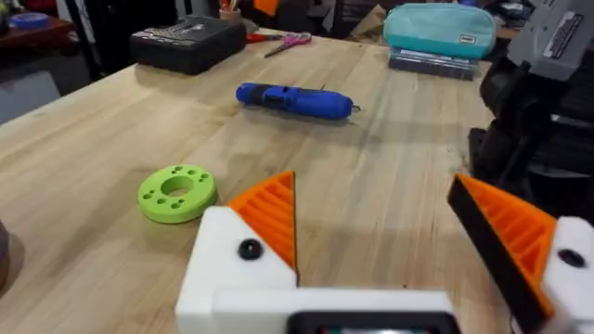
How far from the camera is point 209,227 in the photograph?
14.3cm

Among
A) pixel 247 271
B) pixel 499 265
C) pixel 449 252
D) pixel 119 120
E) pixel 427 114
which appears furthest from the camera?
pixel 427 114

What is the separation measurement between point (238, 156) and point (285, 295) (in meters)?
0.398

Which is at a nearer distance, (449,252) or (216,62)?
(449,252)

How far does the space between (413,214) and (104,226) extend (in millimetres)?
353

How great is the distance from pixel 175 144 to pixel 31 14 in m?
1.370

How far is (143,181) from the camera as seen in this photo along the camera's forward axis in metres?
0.436

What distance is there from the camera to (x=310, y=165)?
475mm

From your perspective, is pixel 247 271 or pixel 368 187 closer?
pixel 247 271

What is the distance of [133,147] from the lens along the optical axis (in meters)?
0.497

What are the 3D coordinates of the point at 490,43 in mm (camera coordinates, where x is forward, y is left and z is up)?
(719, -417, 271)

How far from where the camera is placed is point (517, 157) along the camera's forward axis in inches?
15.62

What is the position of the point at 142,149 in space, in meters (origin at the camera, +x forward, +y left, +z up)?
(0.494, 0.222, 0.030)

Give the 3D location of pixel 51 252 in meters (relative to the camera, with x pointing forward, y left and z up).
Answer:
(0.343, 0.247, -0.084)

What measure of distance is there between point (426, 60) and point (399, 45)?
0.077 metres

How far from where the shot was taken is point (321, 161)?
0.482 m

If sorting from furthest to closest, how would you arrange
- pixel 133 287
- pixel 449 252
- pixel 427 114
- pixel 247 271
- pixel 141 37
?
pixel 141 37 > pixel 427 114 > pixel 449 252 > pixel 133 287 > pixel 247 271

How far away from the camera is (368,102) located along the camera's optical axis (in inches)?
25.11

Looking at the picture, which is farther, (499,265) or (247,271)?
(499,265)

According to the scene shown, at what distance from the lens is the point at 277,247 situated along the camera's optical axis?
14.3cm

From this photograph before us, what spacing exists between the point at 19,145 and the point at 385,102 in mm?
599

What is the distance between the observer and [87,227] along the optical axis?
372mm

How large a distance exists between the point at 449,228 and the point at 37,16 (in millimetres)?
1691
